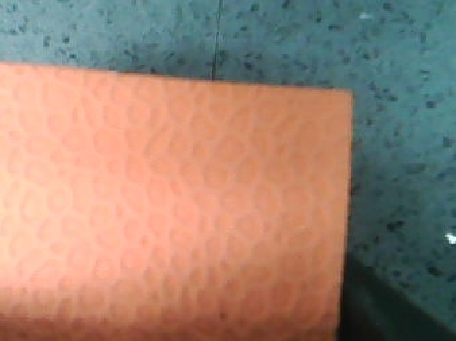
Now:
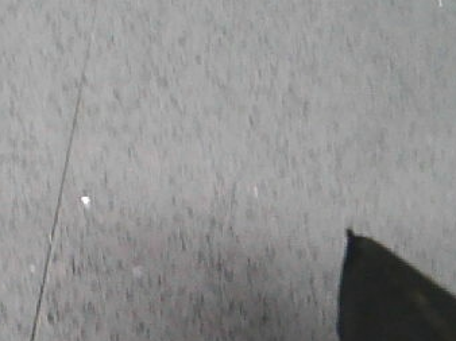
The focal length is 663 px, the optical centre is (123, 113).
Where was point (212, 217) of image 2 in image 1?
out of view
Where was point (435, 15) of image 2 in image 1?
out of view
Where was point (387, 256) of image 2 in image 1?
on the gripper
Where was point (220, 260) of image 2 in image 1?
out of view
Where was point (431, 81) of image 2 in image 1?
out of view
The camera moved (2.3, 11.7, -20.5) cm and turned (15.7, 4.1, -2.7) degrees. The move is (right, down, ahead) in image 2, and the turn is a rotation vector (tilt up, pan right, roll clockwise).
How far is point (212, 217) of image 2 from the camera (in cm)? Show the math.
In image 1: out of view, so can't triangulate
Estimated depth ≈ 32.4 cm
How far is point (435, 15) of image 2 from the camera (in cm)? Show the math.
In image 1: out of view, so can't triangulate
Estimated depth ≈ 38.5 cm
